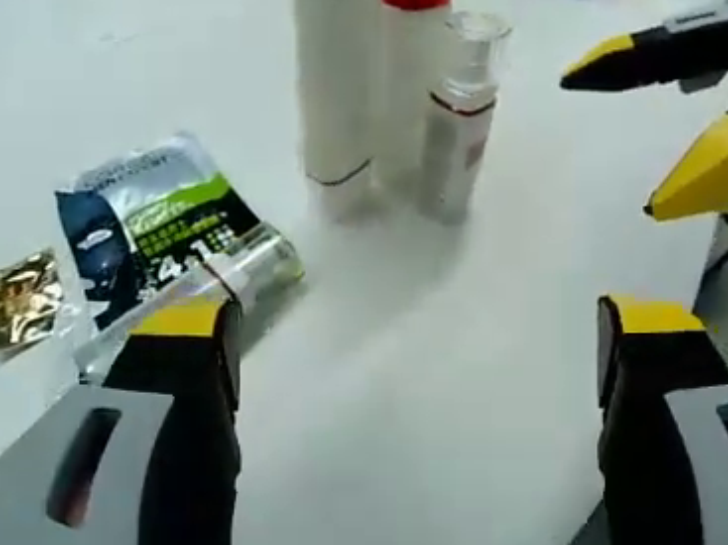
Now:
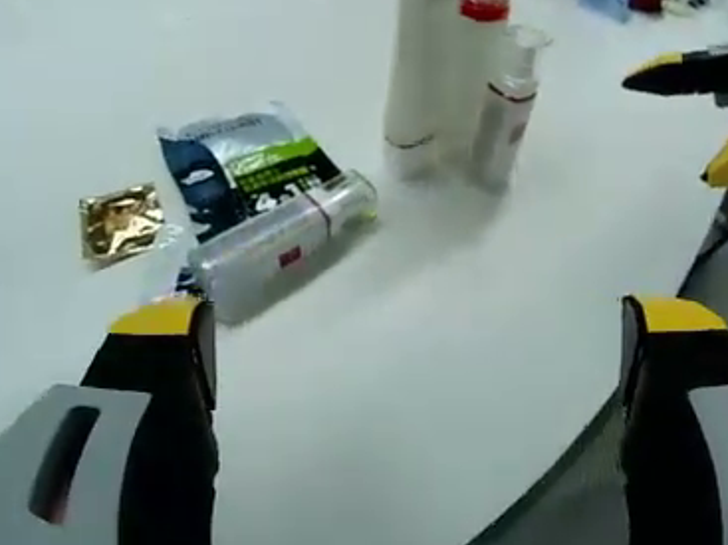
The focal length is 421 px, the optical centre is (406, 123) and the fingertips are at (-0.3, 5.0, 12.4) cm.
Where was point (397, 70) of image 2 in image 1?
[304, 88]
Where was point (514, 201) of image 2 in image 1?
[476, 230]
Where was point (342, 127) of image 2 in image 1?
[260, 159]
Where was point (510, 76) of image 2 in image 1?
[457, 81]
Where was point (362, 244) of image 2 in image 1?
[290, 311]
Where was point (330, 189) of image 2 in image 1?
[243, 245]
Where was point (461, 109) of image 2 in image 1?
[398, 128]
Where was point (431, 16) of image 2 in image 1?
[339, 10]
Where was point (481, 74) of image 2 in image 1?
[419, 81]
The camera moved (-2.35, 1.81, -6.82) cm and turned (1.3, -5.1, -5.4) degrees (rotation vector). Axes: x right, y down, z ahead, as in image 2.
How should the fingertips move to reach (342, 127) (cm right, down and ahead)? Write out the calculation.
Same point in image 1: (260, 159)
Lens distortion: too large to triangulate
Estimated depth ~ 35.6 cm
Right of the camera = (x - centre x) * depth / focal length = (342 - 406) * 35.6 / 421 = -5.4 cm
Down from the camera = (y - centre y) * depth / focal length = (127 - 123) * 35.6 / 421 = 0.3 cm
From the fingertips = (right, down, depth) - fingertips = (-5.4, 0.3, 35.6) - (-0.3, 5.0, 12.4) = (-5.1, -4.7, 23.2) cm
Between the fingers? no
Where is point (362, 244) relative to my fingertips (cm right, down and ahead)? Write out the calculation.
Same point in image 1: (290, 311)
Lens distortion: too large to triangulate
Estimated depth ~ 26.0 cm
Right of the camera ~ -2.8 cm
Down from the camera ~ 7.7 cm
From the fingertips = (right, down, depth) - fingertips = (-2.8, 7.7, 26.0) - (-0.3, 5.0, 12.4) = (-2.5, 2.7, 13.6) cm
Between the fingers? no
